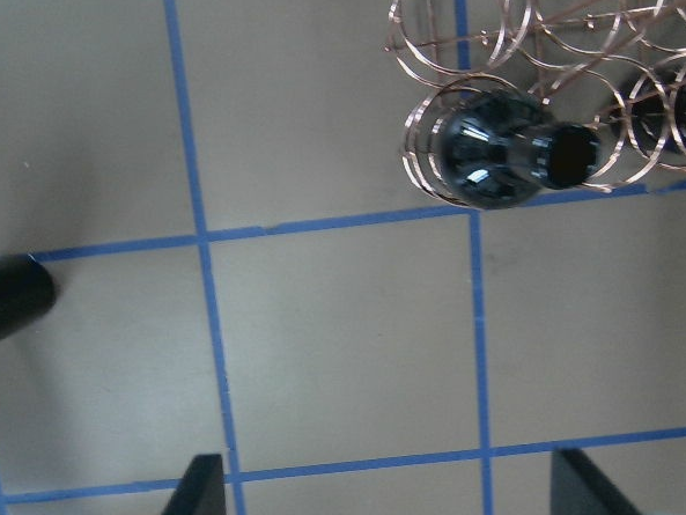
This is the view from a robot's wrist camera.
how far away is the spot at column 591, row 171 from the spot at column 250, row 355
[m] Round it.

About 0.36 metres

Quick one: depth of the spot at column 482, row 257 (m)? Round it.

About 0.48 metres

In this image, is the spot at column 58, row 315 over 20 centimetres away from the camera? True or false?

True

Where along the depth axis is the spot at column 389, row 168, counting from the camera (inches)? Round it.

About 18 inches

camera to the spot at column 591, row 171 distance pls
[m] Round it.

About 0.22 metres

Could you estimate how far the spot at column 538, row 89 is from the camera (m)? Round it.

About 0.45 metres

